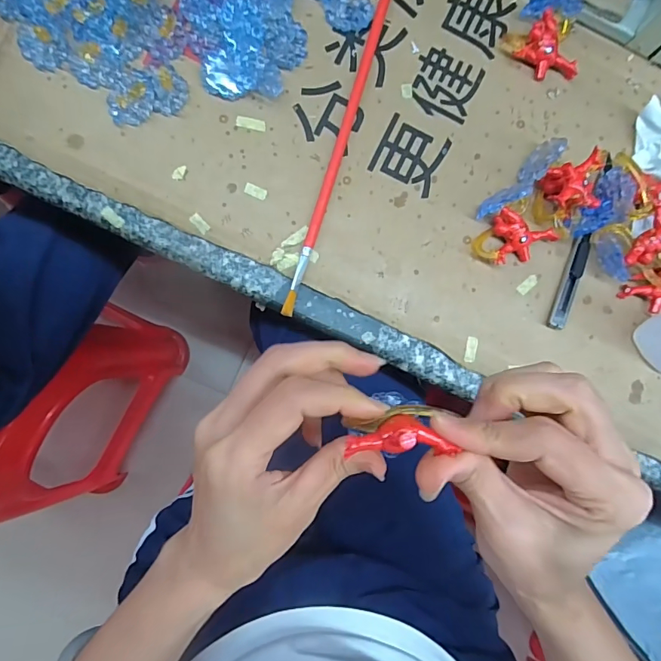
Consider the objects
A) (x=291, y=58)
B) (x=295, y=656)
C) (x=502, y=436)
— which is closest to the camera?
(x=502, y=436)

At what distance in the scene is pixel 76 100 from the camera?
313 millimetres

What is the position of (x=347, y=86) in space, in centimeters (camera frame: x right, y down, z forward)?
(1.2, -18.1, 33.7)

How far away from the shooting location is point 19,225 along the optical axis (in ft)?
1.35

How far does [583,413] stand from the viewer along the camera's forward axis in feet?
0.59

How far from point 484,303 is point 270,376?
202 mm

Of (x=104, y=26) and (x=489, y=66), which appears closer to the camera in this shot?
(x=104, y=26)

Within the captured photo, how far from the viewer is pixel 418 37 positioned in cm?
34.7

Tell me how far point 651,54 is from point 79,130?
433 millimetres

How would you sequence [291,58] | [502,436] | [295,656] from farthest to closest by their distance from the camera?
1. [291,58]
2. [295,656]
3. [502,436]

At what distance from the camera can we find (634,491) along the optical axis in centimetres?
17.6

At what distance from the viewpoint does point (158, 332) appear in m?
0.95

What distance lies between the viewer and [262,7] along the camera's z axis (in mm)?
322

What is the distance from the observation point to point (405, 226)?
12.98 inches

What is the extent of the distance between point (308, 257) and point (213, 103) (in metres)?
0.13

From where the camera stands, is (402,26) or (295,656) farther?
(402,26)

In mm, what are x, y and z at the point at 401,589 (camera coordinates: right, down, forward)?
(60, 221, 369)

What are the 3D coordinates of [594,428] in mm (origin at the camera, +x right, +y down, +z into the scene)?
(107, 40, 183)

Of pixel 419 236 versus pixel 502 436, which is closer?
pixel 502 436

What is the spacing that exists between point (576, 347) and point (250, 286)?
9.67 inches

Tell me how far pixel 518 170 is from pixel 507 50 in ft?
0.30

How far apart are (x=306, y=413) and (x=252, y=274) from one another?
0.17 meters

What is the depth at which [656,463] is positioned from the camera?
343 millimetres
